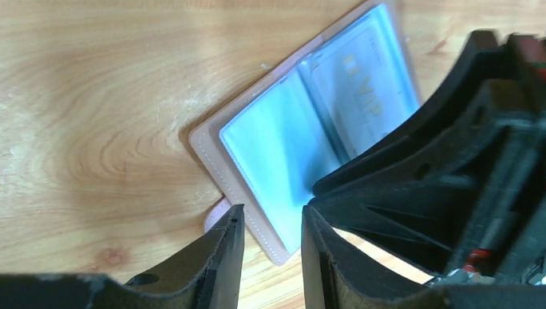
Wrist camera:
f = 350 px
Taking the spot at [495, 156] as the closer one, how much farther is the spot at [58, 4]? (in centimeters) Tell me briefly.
The spot at [58, 4] is more remote from the camera than the spot at [495, 156] by 2.2cm.
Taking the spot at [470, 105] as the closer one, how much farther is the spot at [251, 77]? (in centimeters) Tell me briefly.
The spot at [251, 77] is more remote from the camera than the spot at [470, 105] by 6.5cm.
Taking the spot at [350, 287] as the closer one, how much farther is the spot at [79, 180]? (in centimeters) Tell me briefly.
The spot at [79, 180] is more remote from the camera than the spot at [350, 287] by 8.8cm.
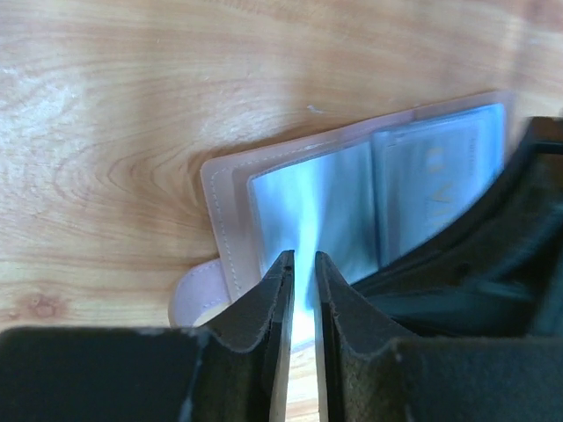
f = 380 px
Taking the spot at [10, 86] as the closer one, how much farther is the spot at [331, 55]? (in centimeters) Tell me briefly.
The spot at [331, 55] is more remote from the camera than the spot at [10, 86] by 3.2cm.
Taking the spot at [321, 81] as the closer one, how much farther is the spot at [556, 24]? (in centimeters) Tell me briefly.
The spot at [556, 24] is more remote from the camera than the spot at [321, 81] by 3.6cm.
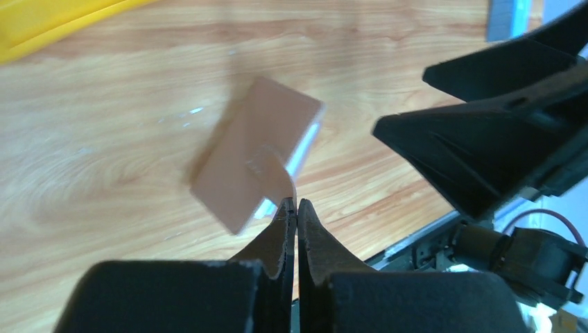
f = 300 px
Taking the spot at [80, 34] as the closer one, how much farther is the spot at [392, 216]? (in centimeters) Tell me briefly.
The spot at [392, 216] is more remote from the camera than the spot at [80, 34] by 19.2cm.
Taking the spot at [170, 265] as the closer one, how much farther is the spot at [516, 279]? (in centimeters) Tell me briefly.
The spot at [516, 279] is more remote from the camera than the spot at [170, 265] by 31.3cm.
